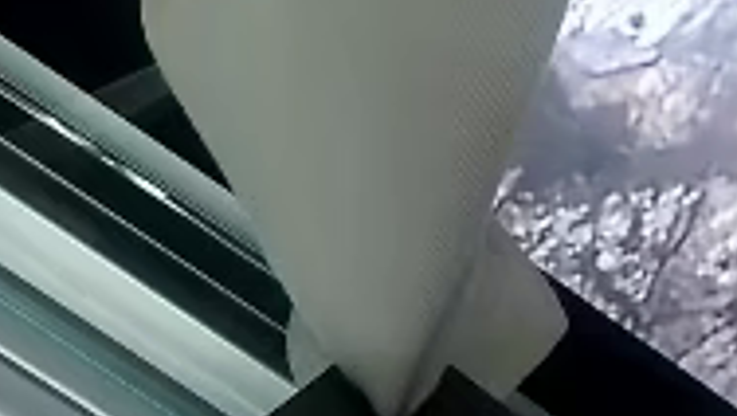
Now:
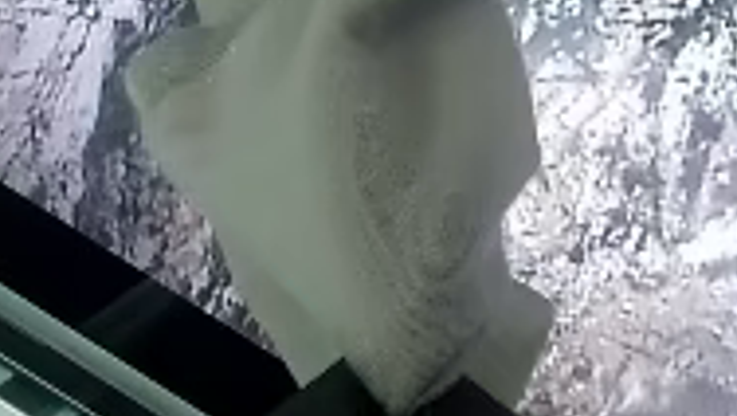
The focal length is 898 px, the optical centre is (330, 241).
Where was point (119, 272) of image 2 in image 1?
out of view
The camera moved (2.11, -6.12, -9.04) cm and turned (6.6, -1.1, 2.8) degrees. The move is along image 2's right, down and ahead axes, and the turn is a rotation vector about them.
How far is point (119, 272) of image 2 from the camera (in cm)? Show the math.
Match in image 1: out of view, so can't triangulate
Estimated depth ≈ 39.0 cm
